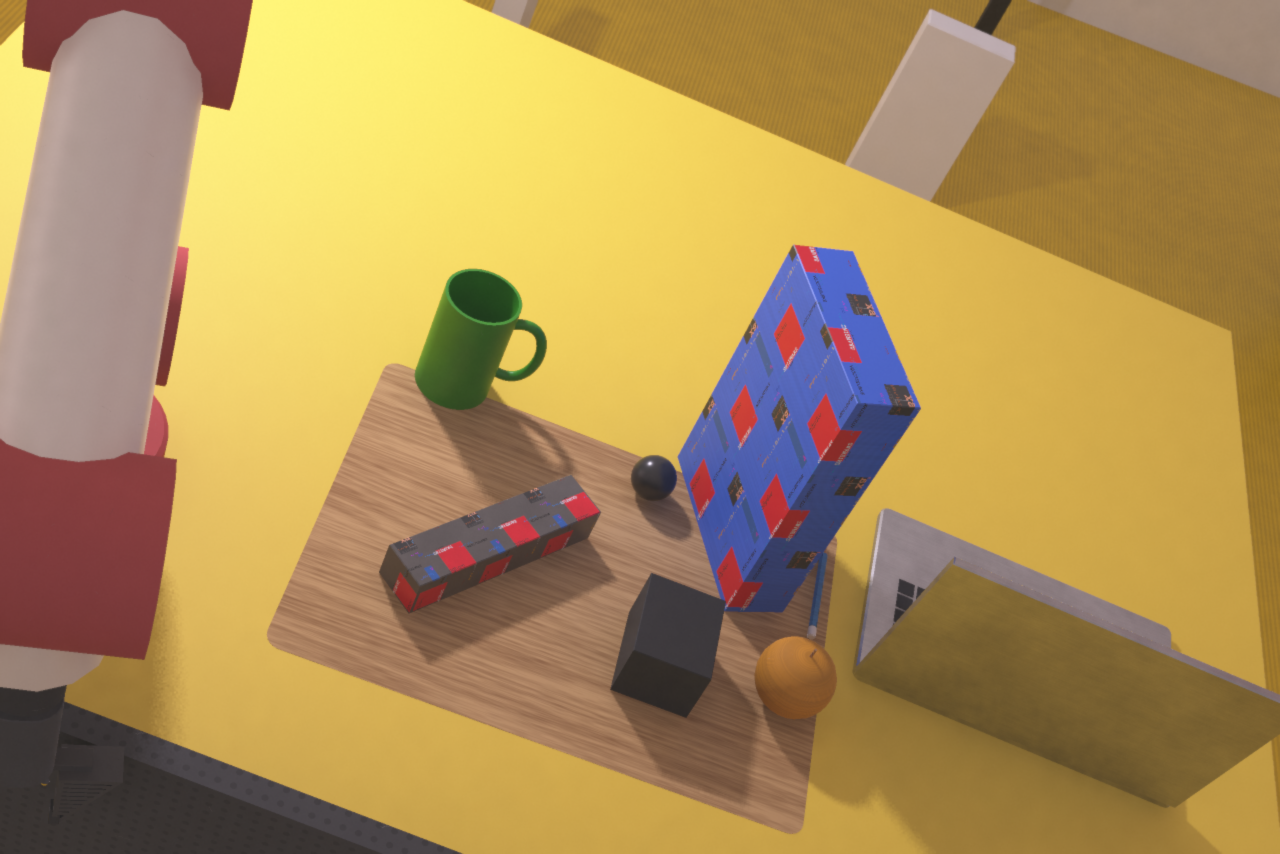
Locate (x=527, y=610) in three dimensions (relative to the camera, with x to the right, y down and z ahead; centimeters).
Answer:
(-9.5, 15.6, 140.2)

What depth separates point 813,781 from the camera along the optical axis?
138.4 cm

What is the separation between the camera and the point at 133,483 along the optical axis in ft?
2.723

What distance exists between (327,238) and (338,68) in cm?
28.1

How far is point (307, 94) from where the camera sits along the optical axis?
5.787 feet

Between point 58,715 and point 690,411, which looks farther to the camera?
point 690,411

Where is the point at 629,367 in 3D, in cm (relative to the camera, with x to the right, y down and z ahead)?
(-1.0, -5.9, 164.9)

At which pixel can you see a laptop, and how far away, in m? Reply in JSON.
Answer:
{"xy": [1050, 667], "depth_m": 1.385}

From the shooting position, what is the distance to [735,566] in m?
1.460

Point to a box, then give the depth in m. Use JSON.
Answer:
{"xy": [669, 645], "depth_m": 1.351}

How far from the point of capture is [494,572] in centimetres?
140.4

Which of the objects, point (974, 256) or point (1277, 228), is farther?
point (1277, 228)

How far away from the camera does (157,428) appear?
1352mm

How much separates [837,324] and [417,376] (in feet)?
1.357

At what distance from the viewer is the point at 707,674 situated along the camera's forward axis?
4.410ft

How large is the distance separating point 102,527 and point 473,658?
57.0cm

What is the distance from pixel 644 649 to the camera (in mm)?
1339

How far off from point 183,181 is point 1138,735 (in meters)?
0.941
